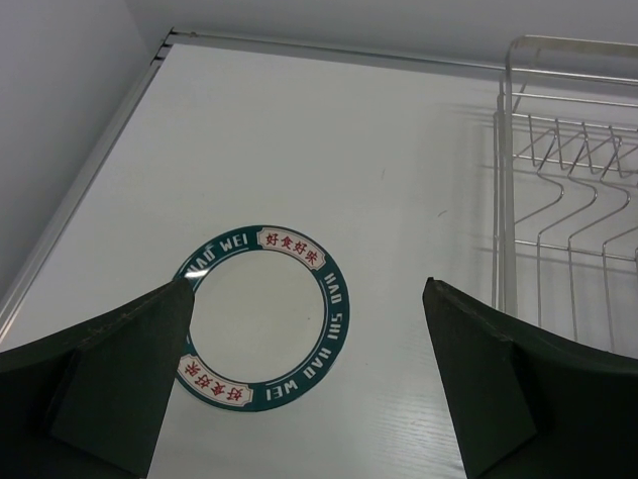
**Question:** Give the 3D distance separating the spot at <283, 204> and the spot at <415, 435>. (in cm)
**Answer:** 26.1

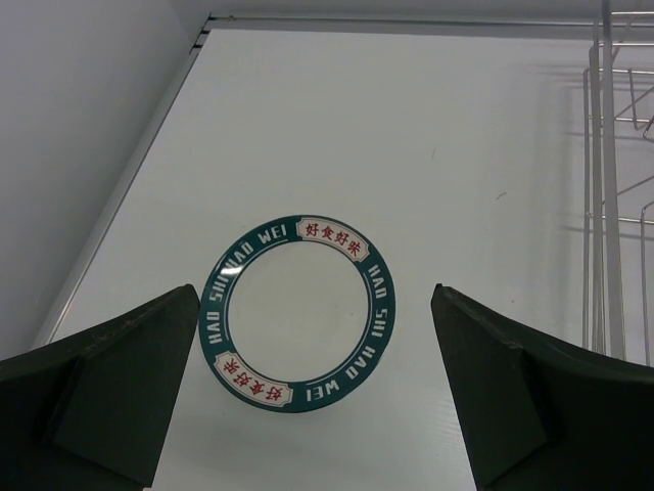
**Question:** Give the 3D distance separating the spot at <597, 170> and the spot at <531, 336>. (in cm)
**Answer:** 36.5

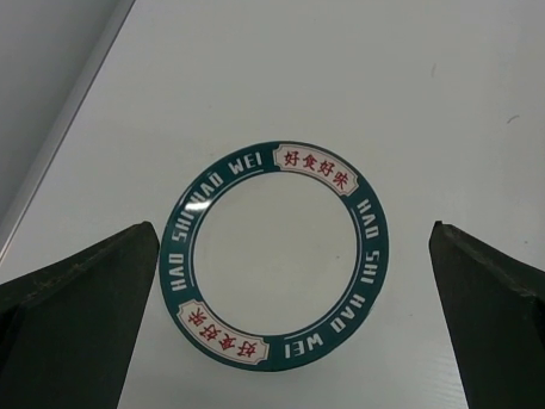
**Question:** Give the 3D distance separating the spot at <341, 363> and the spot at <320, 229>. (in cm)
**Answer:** 9.9

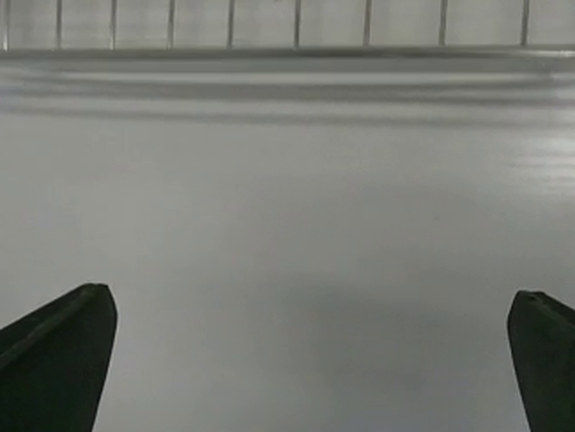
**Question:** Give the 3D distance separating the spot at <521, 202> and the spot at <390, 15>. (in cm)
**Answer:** 9.5

